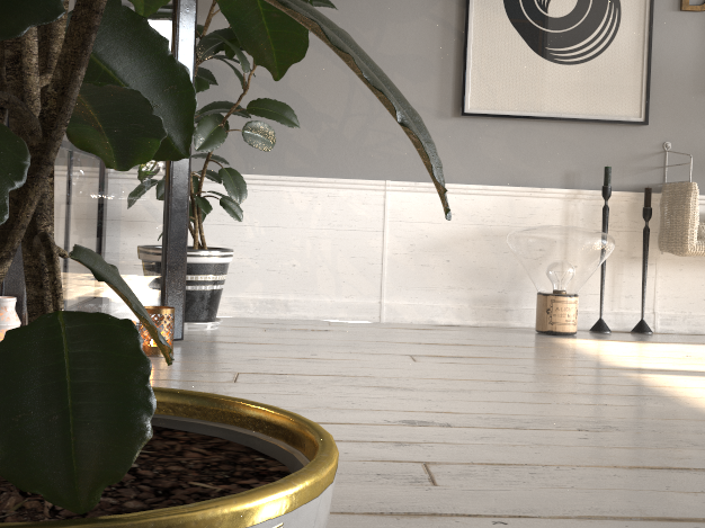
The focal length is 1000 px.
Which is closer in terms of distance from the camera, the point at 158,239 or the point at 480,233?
the point at 158,239

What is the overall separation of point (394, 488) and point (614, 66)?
3.07m

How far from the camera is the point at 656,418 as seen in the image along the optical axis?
2307 mm

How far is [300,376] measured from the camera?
2.69m

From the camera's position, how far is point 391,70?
4194 millimetres

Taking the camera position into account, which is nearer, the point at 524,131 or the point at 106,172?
the point at 106,172

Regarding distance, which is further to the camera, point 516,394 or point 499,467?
point 516,394

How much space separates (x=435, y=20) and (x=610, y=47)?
0.76m

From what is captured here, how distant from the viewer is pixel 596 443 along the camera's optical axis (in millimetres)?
2016

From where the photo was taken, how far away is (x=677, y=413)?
2.37 metres

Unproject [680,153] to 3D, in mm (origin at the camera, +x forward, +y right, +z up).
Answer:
(4115, 1362, 458)

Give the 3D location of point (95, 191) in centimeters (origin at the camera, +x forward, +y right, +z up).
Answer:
(297, -77, 22)

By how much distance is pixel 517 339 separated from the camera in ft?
12.4

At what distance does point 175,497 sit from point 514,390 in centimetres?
213

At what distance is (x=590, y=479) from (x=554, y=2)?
9.58 feet

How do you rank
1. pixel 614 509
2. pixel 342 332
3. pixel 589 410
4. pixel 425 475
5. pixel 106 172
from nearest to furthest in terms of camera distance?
pixel 614 509
pixel 425 475
pixel 589 410
pixel 106 172
pixel 342 332

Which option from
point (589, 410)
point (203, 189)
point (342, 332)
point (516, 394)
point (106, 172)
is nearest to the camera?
point (589, 410)

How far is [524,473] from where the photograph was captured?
1744mm

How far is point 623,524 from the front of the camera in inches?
57.9

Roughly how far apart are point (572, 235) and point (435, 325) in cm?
71

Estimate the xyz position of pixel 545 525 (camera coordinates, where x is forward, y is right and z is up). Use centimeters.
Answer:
(145, 28, -37)

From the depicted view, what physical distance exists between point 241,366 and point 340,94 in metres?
1.72

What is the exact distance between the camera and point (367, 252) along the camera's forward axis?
422cm
